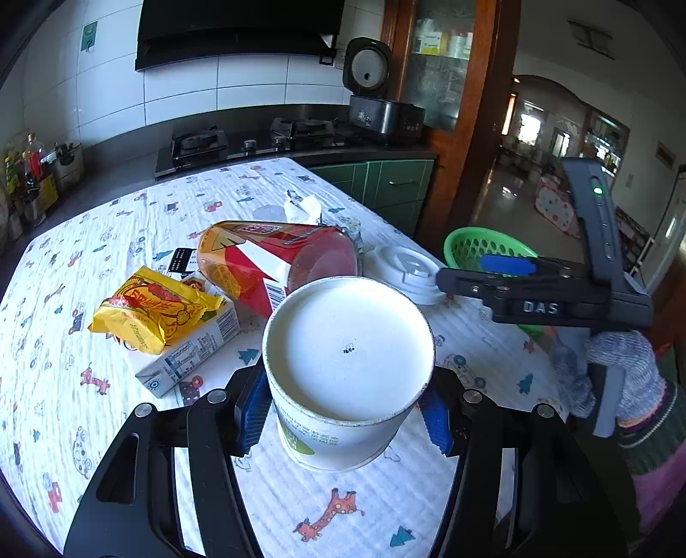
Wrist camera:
### Say the depth of the white carton near (193, 348).
18.1cm.

### Where along the depth axis is the red tube can near (275, 258), counting from the camera?
14.7cm.

### Guess how far the yellow snack wrapper near (150, 309) is from the lens.
14.6cm.

### Which is the far one, the white paper cup near (347, 365) or the rice cooker near (382, 112)?
The rice cooker.

### Please report the distance between the lens and the surface at (129, 381).
16.7cm.

### Give me the depth of the surface at (429, 80).
98.1cm.

### If I'm looking through this camera, how far away is the surface at (509, 199)?
314.0cm.

### Range to the surface at (558, 182)?
361.4cm.

